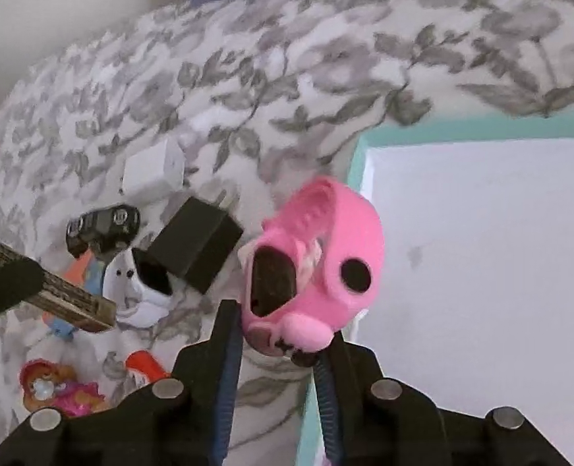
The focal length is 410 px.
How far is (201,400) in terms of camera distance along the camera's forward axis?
77 mm

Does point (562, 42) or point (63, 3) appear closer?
point (562, 42)

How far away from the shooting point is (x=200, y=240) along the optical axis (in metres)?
0.24

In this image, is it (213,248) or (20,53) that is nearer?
(213,248)

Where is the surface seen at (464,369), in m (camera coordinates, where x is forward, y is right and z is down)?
(0.173, 0.085, 0.066)

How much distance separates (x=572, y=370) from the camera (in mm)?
149

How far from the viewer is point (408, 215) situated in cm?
22.0

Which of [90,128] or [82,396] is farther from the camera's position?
[90,128]

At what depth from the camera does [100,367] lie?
0.26 meters

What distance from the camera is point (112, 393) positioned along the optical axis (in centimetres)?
24.5

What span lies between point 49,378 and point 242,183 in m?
0.20

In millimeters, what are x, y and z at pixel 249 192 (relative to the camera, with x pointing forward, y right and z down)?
(277, -26, -27)

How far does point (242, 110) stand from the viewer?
1.045 ft

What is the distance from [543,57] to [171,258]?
292 millimetres

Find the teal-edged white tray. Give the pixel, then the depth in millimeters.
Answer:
(554, 130), 183 millimeters

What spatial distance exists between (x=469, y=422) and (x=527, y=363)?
12.3 cm

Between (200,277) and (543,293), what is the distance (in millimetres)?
194

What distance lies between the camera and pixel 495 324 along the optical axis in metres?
0.18
